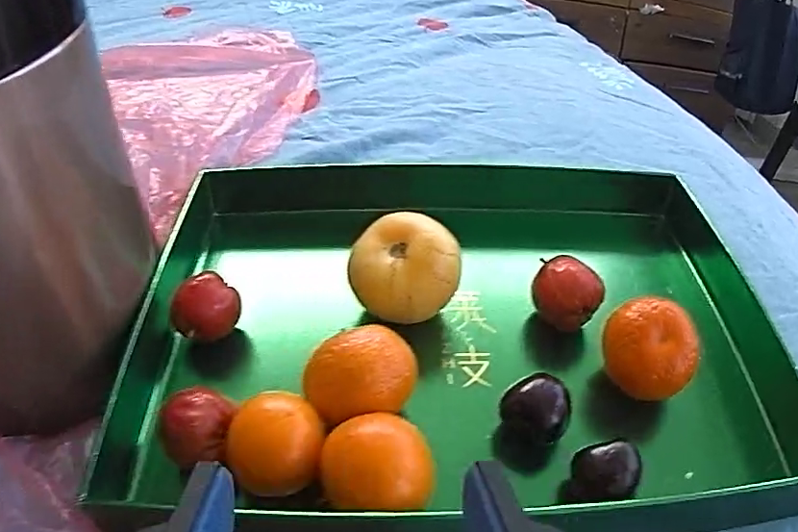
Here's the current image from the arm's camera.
[request] If this photo were rotated 180 degrees, would the green tray @ (740, 450) end up left of centre?
A) no
B) yes
[reply] B
[request] One statement says the green tray @ (740, 450) is right of the image centre; another says it is left. Which should be rejected, the second or the first?
A) the first
B) the second
[reply] B
